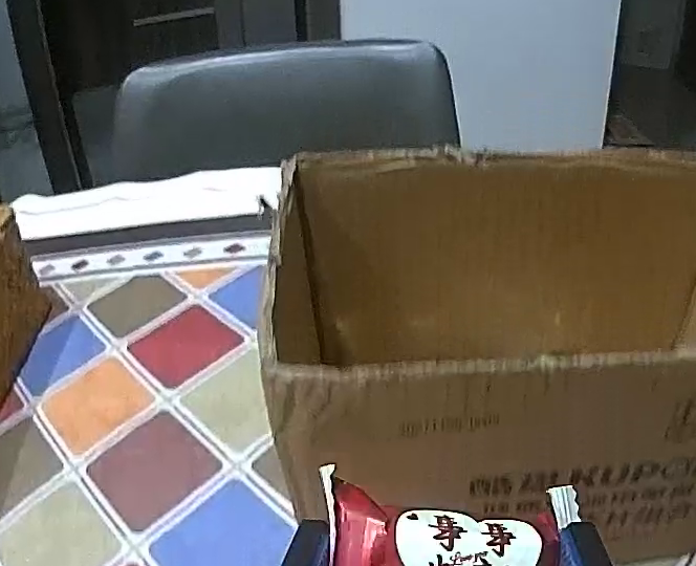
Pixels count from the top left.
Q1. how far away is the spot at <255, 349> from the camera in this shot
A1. 426 mm

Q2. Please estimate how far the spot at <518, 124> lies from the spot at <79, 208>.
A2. 1035 mm

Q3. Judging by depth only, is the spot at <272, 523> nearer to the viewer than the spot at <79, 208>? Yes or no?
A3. Yes

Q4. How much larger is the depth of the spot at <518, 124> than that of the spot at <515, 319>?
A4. 1031 mm

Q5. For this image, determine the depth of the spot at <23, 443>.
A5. 373 mm

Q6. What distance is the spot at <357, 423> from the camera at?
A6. 197 mm

